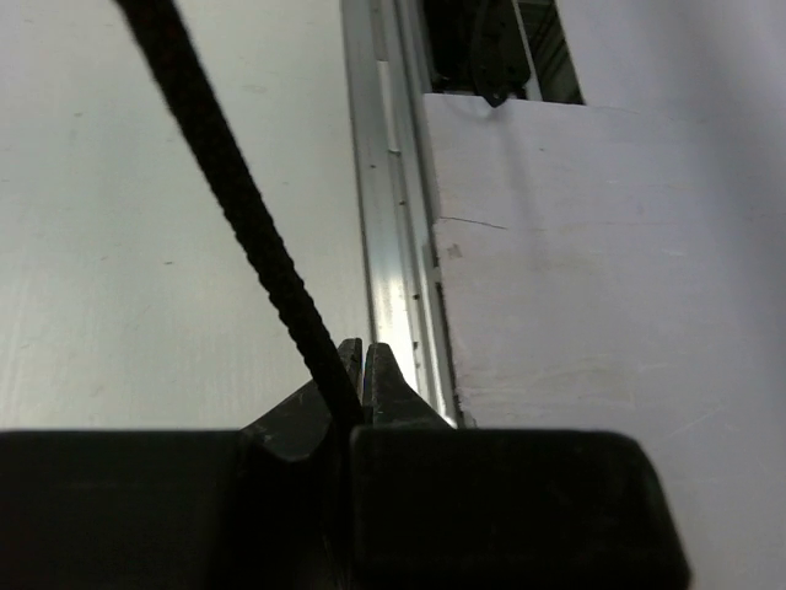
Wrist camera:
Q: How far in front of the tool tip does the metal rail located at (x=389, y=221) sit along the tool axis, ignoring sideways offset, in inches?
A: 5.3 inches
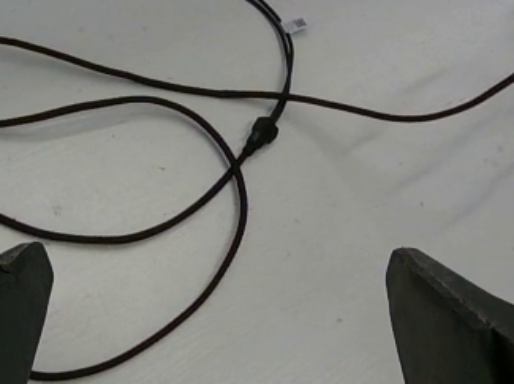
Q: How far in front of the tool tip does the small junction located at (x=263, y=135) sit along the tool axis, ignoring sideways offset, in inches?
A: 7.8 inches
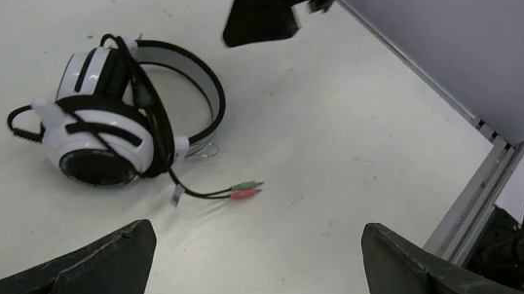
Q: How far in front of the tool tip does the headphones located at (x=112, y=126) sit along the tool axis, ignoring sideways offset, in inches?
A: 6.5 inches
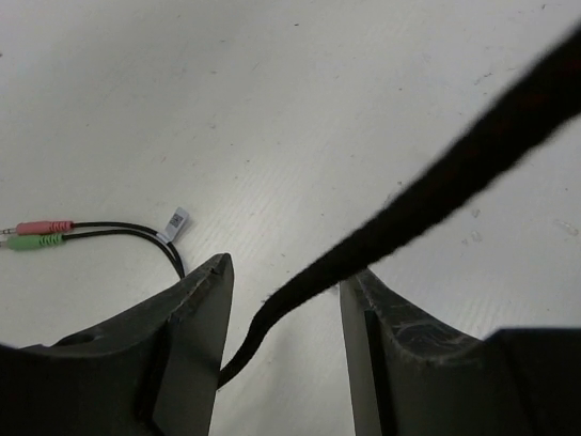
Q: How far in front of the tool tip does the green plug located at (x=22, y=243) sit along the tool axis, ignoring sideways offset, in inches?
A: 2.8 inches
